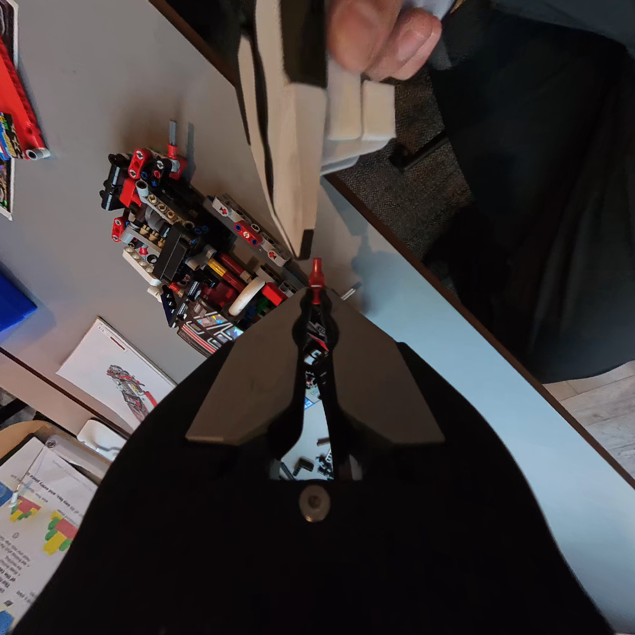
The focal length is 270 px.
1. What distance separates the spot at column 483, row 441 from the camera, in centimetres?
6.4 centimetres.
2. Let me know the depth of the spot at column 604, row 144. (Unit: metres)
0.269 metres.
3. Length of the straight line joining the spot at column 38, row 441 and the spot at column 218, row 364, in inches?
22.3 inches.
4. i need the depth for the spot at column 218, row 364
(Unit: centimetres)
8.6 centimetres.
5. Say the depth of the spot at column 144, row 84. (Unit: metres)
0.188 metres.
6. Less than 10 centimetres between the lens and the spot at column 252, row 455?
Yes.
